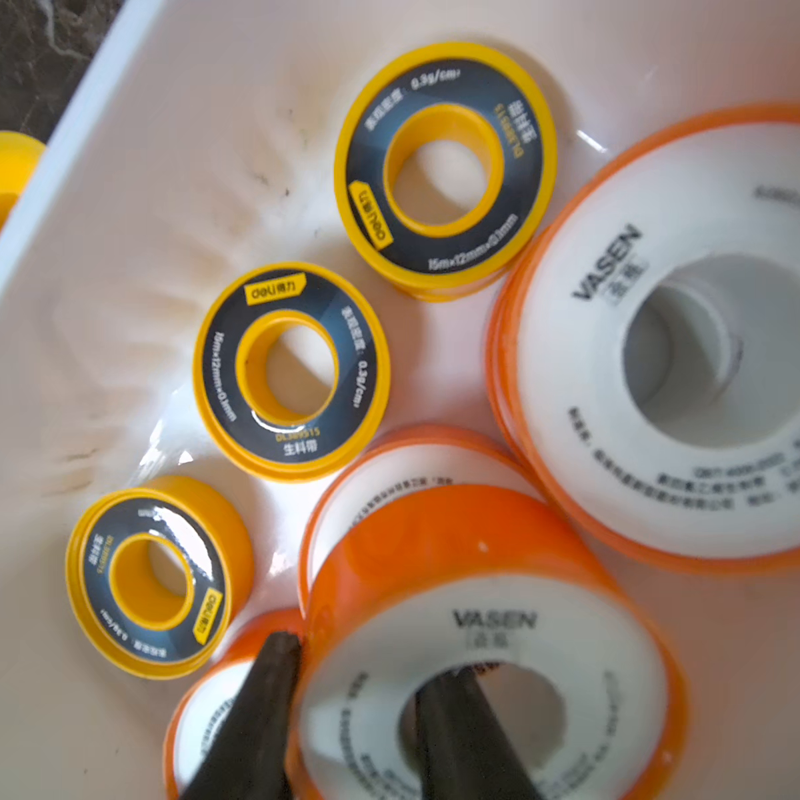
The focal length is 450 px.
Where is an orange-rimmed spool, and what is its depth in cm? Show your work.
Position in the image: (465, 576)
Edge pixels: (307, 643), (660, 643)
Size in pixels = 660 - 307 = 353 px
True size ~ 6.1 cm
Distance = focal length * true size / size in pixels = 450 * 6.1 / 353 = 7.8 cm
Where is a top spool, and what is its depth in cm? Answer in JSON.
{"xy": [451, 93], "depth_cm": 10.8}
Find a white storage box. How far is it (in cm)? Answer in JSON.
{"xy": [7, 415], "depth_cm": 10.2}
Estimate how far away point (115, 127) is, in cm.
7.9
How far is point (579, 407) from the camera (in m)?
0.08
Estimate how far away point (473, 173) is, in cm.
12.4
